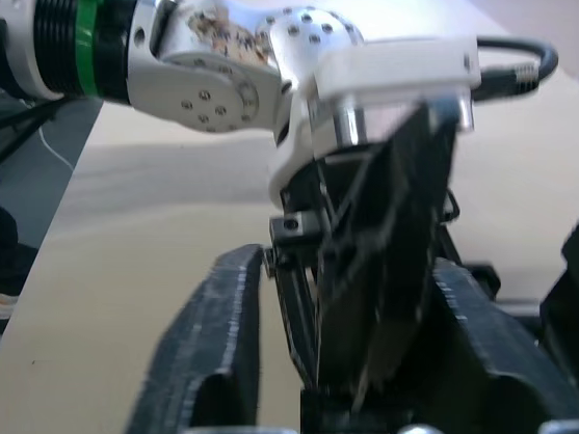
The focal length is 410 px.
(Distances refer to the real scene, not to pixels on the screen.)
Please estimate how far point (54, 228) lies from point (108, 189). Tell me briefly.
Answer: They're about 38 mm apart.
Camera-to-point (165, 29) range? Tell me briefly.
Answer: Approximately 193 mm.
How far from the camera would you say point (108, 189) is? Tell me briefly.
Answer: 253 mm.
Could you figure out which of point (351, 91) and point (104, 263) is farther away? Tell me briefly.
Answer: It would be point (104, 263).
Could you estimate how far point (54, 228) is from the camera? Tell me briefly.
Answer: I'd estimate 231 mm.
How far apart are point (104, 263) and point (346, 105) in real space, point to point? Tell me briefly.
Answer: My estimate is 161 mm.
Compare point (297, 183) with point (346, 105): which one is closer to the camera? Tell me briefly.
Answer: Going with point (346, 105).
